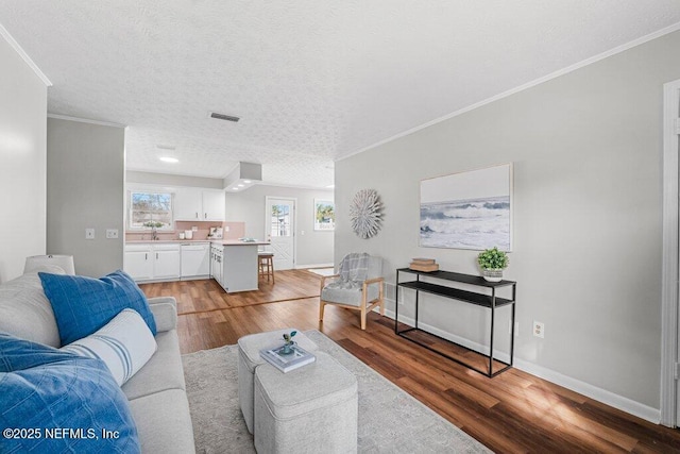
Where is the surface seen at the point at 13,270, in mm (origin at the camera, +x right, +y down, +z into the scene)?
(-2355, 314, 2074)

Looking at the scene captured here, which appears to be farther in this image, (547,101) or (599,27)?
(547,101)

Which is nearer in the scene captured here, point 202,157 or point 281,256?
point 202,157

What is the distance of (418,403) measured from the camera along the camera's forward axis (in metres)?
2.02

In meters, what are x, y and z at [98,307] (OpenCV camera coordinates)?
(-1.28, 0.43, 1.53)

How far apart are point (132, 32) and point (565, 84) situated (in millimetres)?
3160

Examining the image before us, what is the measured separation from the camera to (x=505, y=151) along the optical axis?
2658 millimetres

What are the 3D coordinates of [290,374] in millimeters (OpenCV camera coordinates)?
(-256, 766, 1493)

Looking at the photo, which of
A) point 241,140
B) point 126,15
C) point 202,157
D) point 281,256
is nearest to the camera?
point 126,15

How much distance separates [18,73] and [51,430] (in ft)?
8.91

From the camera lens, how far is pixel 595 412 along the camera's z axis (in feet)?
6.46

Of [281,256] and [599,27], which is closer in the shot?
[599,27]

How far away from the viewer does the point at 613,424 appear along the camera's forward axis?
1845 millimetres

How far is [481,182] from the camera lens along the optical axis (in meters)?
2.82

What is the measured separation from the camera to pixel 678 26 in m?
1.76

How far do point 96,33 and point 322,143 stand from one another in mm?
2723

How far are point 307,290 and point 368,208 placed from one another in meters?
2.19

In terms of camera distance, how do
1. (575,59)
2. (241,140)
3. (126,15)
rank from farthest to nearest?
(241,140), (575,59), (126,15)

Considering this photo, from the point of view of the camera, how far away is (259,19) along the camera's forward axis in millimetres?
1749

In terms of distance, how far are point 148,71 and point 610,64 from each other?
350 cm

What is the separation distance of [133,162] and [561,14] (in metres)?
6.61

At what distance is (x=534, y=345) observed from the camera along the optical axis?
96.3 inches

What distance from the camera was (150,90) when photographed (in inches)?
105
